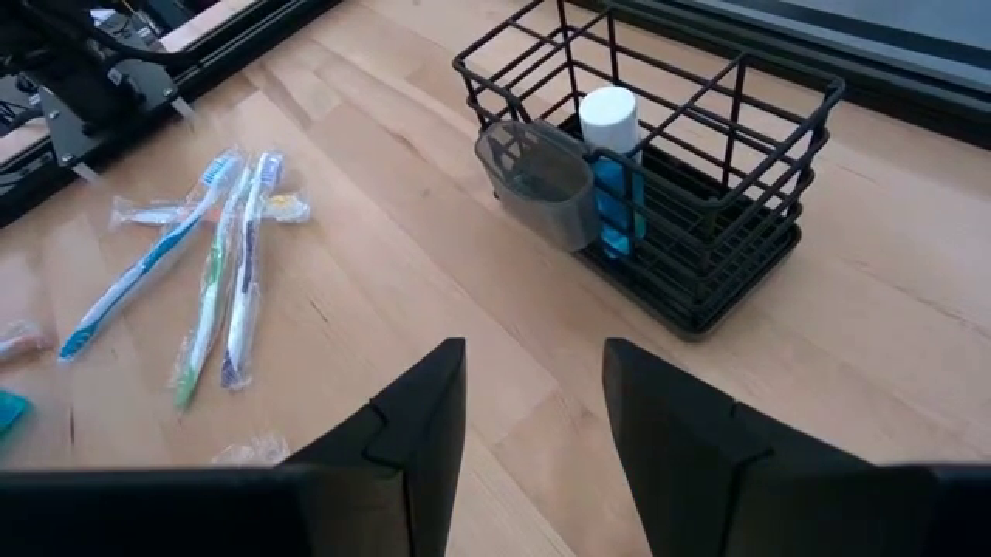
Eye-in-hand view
lateral delta fingertips to the white cap near column 609, row 118
Options: right 35 millimetres | left 35 millimetres
Answer: right 35 millimetres
Along the gripper's pointing direction, how far is the fingertip plane from the white cap near column 609, row 118?
Options: 193 millimetres | 109 millimetres
Answer: 109 millimetres
To point my fingers straight at the white cap near column 609, row 118, up or down in my image?
Options: up | down
Answer: up
